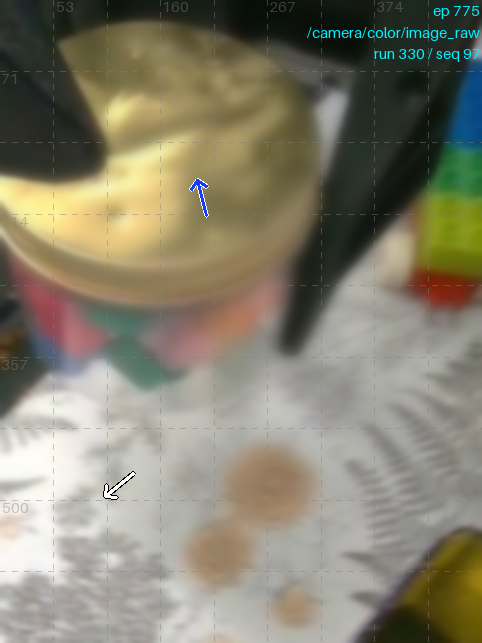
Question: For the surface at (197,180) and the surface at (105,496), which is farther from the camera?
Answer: the surface at (105,496)

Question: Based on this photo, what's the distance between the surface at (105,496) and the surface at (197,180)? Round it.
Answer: roughly 22 cm

